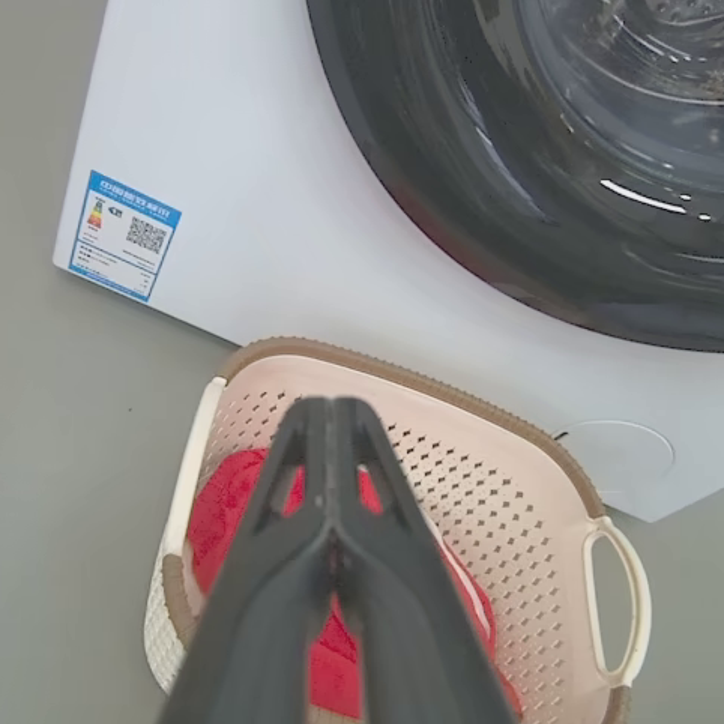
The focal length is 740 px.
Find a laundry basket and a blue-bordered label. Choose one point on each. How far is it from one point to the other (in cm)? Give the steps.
Laundry basket: at (500, 484), depth ≈ 55.4 cm
Blue-bordered label: at (126, 221), depth ≈ 56.0 cm
Gap across the image ≈ 34.5 cm
Depth gap = 56.0 - 55.4 = 0.6 cm
Straight-line distance = sqrt(gap across the image^2 + depth gap^2) = sqrt(34.5^2 + 0.6^2) = 34.5 cm
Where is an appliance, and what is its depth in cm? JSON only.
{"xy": [640, 104], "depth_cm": 42.1}
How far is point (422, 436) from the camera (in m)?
0.545
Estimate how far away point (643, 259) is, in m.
0.448
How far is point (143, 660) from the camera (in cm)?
46.9
